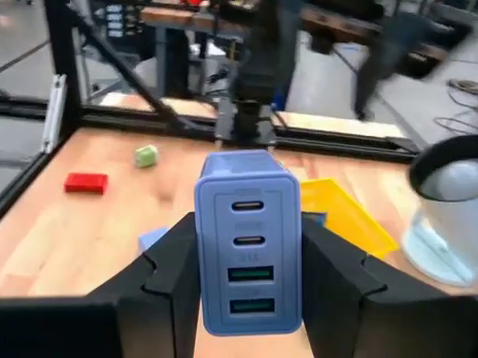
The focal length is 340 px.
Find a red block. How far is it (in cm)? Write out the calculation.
Position in the image: (81, 182)
Edges: (66, 182), (106, 184)
Apparent size = √((106 - 66)² + (184 - 182)²) = 40 px
Actual size ≈ 6.2 cm
Depth = focal length · actual size / apparent size = 340 · 6.2 / 40 = 52.7 cm
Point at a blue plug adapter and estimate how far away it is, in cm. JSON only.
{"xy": [246, 188], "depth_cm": 8.5}
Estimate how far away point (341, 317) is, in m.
0.07
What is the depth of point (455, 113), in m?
3.29
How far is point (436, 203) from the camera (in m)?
0.39
